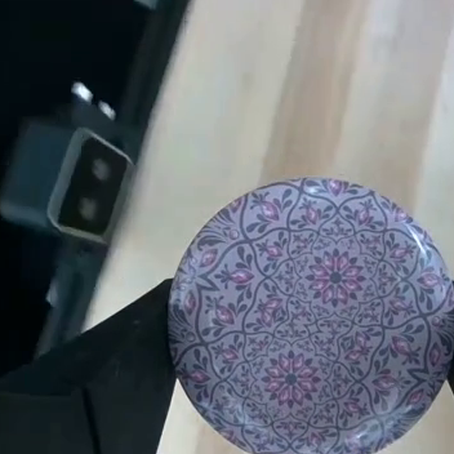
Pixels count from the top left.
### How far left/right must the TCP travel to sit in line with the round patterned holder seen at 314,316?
left: 0.1 inches

